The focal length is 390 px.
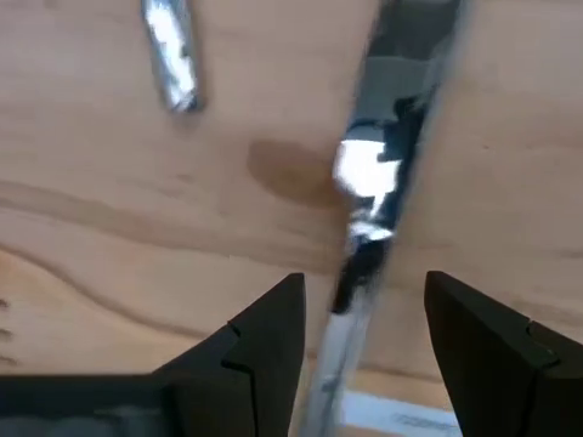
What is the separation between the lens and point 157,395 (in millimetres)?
36

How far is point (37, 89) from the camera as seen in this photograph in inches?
5.17

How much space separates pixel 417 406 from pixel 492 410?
0.058 m

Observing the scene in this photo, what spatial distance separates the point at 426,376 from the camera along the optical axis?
12.1 cm

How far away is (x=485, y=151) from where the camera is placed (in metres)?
0.098

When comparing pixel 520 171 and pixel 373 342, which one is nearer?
pixel 520 171

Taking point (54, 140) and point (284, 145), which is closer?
point (284, 145)

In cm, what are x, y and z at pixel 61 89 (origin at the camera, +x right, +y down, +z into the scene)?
(-7.1, -4.0, 12.9)

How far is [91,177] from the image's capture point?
0.136m

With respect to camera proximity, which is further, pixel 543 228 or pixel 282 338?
pixel 543 228

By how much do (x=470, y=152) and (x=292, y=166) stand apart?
0.162 feet

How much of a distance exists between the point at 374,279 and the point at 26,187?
0.403 feet

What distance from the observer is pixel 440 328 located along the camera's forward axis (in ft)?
0.294

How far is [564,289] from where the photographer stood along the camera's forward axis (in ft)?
0.334

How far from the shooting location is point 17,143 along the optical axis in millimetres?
140

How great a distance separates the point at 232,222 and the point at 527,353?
0.293ft

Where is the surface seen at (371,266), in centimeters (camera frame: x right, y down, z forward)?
(2.2, 1.3, 10.7)

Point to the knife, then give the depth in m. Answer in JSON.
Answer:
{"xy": [371, 208], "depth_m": 0.102}
